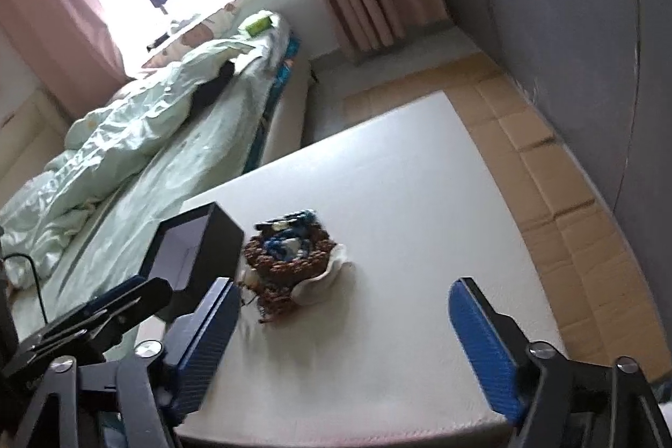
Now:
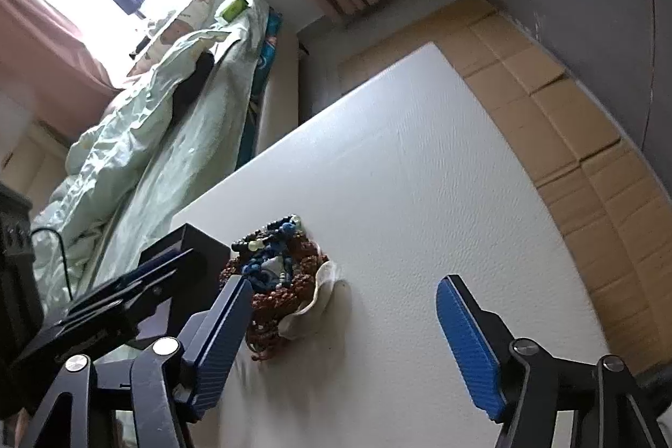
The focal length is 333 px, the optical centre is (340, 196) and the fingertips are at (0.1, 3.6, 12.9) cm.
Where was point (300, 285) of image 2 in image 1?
[317, 258]
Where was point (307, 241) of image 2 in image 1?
[323, 229]
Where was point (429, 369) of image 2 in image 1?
[420, 333]
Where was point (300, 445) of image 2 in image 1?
[298, 394]
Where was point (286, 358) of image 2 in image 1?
[291, 322]
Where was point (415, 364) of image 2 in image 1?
[407, 328]
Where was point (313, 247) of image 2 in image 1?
[327, 235]
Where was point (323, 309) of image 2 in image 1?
[331, 283]
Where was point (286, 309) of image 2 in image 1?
[303, 275]
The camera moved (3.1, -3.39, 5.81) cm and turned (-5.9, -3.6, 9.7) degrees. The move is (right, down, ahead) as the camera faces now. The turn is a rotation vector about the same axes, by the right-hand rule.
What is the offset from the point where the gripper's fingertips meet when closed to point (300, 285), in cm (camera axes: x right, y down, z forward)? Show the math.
In image 1: (317, 258)
Lens distortion: small
Without the rotation = (317, 258) rotated by (5.9, 3.6, -9.7) degrees = (346, 224)
Parallax in y = 224 - 285 = -61 px
Pixels from centre = 224 - 196 = 28 px
Depth = (focal length × move down - pixels from centre × move ahead) / parallax = (333 × (-3.39) - 28 × 5.81) / (-61) = (-1128.87 - 162.68) / (-61) = -1291.55 / (-61) = 21.2 cm
Right of the camera ≈ -2.6 cm
Down from the camera ≈ 5.8 cm
Offset = (right, down, depth) - fingertips = (-2.6, 5.8, 21.2) - (0.1, 3.6, 12.9) = (-2.7, 2.2, 8.3) cm
Between the fingers? no
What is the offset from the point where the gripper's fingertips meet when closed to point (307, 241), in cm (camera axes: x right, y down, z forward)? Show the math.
In image 1: (323, 229)
Lens distortion: small
Without the rotation = (323, 229) rotated by (5.9, 3.6, -9.7) degrees = (347, 195)
Parallax in y = 195 - 241 = -46 px
Pixels from centre = 195 - 196 = -1 px
Depth = (focal length × move down - pixels from centre × move ahead) / parallax = (333 × (-3.39) - (-1) × 5.81) / (-46) = (-1128.87 - (-5.81)) / (-46) = -1123.06 / (-46) = 24.4 cm
Right of the camera = (x - centre x) × depth / focal length = (307 - 340) × 24.4 / 333 = -2.4 cm
Down from the camera = (y - centre y) × depth / focal length = (241 - 196) × 24.4 / 333 = 3.3 cm
Offset = (right, down, depth) - fingertips = (-2.4, 3.3, 24.4) - (0.1, 3.6, 12.9) = (-2.5, -0.3, 11.5) cm
Between the fingers? no
